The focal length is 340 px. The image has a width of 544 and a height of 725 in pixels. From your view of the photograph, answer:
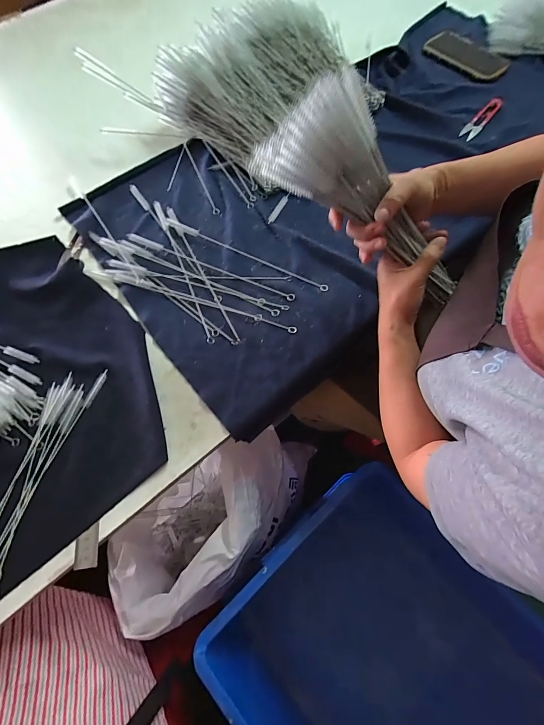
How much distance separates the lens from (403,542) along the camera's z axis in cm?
73.5

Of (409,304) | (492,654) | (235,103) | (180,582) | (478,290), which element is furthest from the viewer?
(492,654)

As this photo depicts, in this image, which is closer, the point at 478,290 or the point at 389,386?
the point at 478,290

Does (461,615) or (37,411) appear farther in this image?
(461,615)

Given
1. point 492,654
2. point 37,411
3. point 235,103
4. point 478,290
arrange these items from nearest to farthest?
point 478,290, point 37,411, point 235,103, point 492,654

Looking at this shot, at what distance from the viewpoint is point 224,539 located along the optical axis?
53.0cm

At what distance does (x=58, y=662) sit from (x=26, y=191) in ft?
2.343

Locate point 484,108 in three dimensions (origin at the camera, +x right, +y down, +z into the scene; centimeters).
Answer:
(38.0, -45.6, 60.4)

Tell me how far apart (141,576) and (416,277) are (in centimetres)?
64.5

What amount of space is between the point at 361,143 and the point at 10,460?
0.547 meters

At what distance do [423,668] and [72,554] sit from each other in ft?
2.282

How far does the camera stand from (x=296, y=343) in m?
0.473

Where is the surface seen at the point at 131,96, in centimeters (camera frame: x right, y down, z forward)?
(-24.9, -47.2, 59.7)

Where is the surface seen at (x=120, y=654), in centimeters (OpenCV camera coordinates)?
(-22.1, 42.8, 49.4)

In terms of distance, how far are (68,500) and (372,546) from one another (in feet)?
2.010

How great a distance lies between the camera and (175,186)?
59.5cm

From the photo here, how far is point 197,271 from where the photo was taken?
0.523 metres

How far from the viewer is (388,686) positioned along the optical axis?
2.082ft

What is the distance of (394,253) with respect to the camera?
0.399m

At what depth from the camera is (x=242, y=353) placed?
18.43 inches

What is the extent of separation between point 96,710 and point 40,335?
1.574 feet

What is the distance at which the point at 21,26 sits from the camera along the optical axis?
0.790 metres
